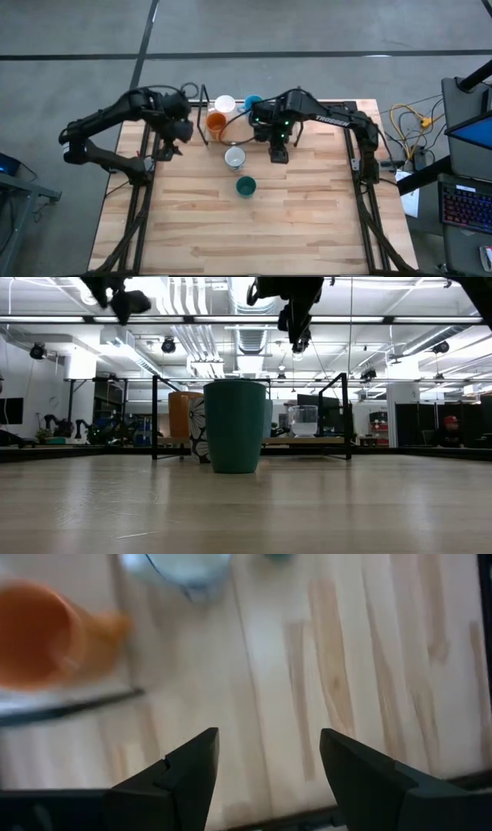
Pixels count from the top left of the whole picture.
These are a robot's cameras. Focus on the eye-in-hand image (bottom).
Operator: Side offset from my fingertips to the orange cup at 35,635 in centimeters?
Robot: 22.1 centimetres to the left
Operator: how far ahead of the gripper tips is the orange cup at 35,635 along its axis
Give it in centimeters.
Robot: 15.1 centimetres
Operator: wrist camera vertical offset from the tool axis to the orange cup at 35,635
Give it in centimeters.
Robot: 2.8 centimetres up
